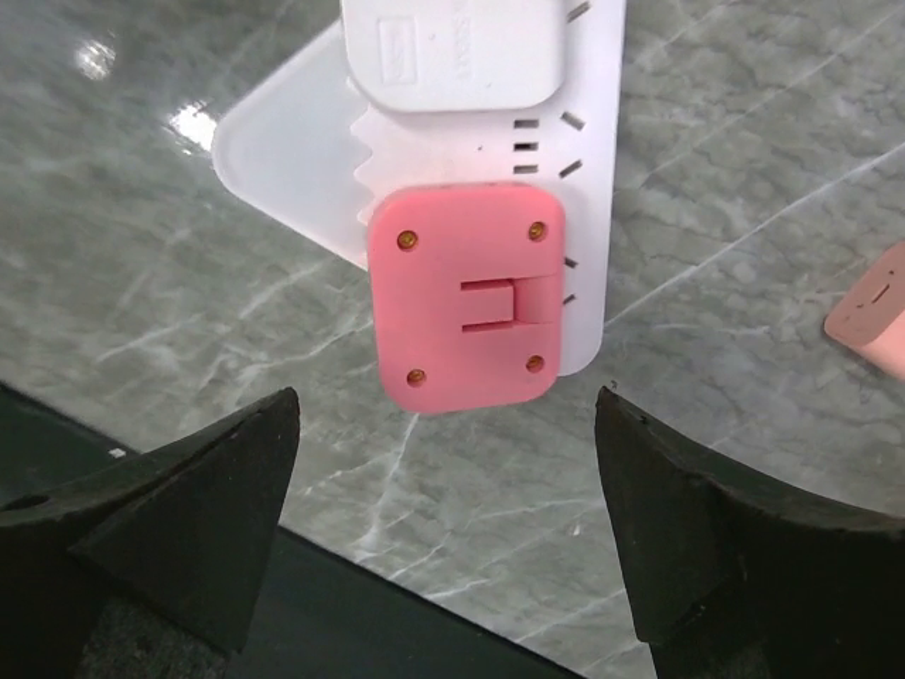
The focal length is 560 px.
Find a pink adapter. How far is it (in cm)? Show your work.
Position in the image: (467, 258)
Opposite edges: (464, 185), (475, 407)
Span in pixels = sqrt((475 - 464)^2 + (407 - 185)^2) = 222 px
Physical span: about 6.5 cm
Depth = focal length * physical span / span in pixels = 560 * 6.5 / 222 = 16.4 cm
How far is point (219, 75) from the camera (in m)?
0.19
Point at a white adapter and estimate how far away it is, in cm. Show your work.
Position in the image: (422, 55)
Opposite edges: (348, 56), (564, 56)
Span in pixels = 564 - 348 = 216 px
Physical span: about 5.3 cm
Depth = focal length * physical span / span in pixels = 560 * 5.3 / 216 = 13.7 cm
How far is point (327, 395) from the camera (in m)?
0.23
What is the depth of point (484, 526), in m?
0.25
